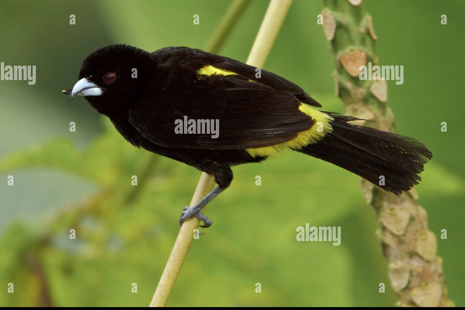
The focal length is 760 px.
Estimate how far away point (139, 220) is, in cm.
44.2
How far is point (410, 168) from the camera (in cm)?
34.2
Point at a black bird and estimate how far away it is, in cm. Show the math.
Pixel: (232, 117)
Opposite edges: (79, 77), (422, 165)
Span in the image = sqrt((422 - 79)^2 + (165 - 77)^2) = 354 px
Real span: about 16.8 cm
Depth = focal length * real span / span in the image = 760 * 16.8 / 354 = 36.1 cm
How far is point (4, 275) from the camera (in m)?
0.428
